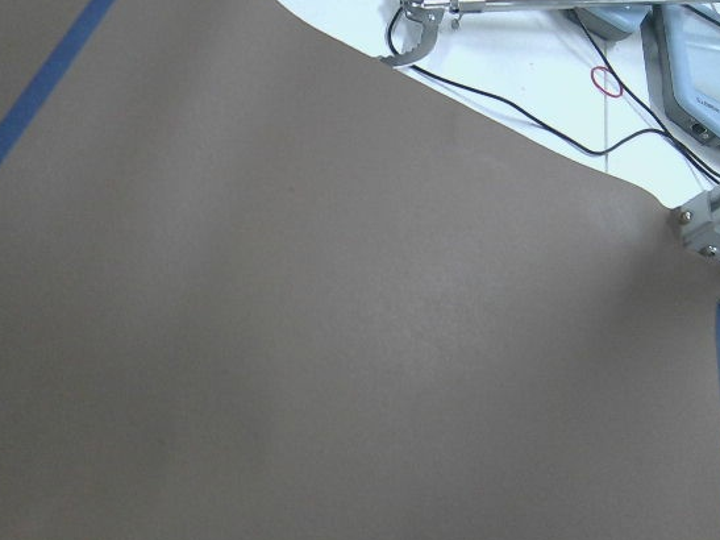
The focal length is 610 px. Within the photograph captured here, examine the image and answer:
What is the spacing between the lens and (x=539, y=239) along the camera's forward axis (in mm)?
357

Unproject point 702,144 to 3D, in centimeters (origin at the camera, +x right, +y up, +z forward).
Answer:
(37.5, 13.8, 68.9)

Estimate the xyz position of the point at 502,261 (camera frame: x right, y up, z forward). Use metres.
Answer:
(0.077, 0.005, 0.337)

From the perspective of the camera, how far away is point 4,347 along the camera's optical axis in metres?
0.217

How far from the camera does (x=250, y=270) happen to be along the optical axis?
272 millimetres

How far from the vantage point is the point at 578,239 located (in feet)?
1.215

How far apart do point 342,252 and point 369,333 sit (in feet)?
0.142

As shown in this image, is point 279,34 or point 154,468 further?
point 279,34

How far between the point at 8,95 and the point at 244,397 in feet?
0.549

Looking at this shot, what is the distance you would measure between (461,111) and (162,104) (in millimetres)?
181

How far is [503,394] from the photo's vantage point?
0.968 ft

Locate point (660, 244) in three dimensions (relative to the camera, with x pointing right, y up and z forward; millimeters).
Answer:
(191, 16, 398)

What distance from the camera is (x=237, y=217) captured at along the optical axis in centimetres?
28.2

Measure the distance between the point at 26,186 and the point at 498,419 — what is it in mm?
230

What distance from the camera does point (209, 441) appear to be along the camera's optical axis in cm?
23.1

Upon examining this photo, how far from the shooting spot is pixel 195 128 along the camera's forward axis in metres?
0.295

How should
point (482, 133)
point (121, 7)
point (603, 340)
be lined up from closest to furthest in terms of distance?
1. point (121, 7)
2. point (603, 340)
3. point (482, 133)

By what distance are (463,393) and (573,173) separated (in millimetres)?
185

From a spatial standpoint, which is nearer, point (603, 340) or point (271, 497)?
point (271, 497)

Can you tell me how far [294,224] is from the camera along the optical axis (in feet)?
0.963

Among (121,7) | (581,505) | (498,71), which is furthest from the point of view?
(498,71)

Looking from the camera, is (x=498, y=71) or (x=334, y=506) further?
(x=498, y=71)

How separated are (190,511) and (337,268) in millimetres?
126
